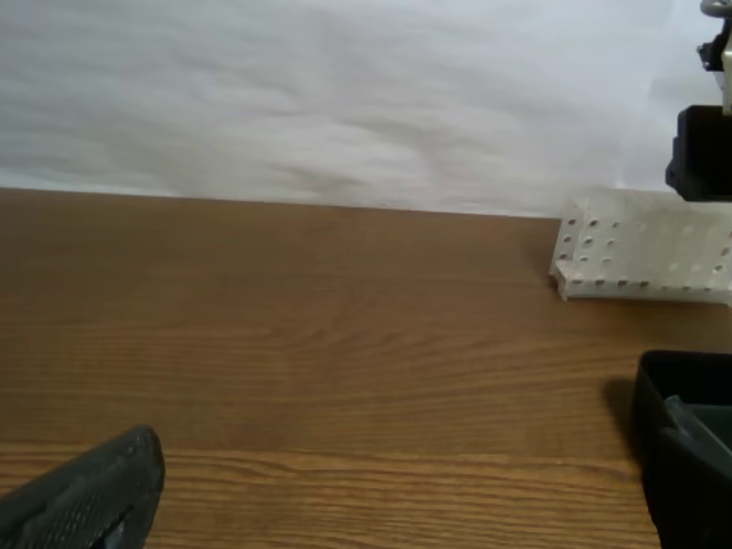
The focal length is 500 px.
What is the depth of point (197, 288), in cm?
44.8
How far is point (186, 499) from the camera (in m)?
0.270
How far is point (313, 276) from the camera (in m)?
0.479
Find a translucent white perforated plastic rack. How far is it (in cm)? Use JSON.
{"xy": [648, 246], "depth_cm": 45.5}
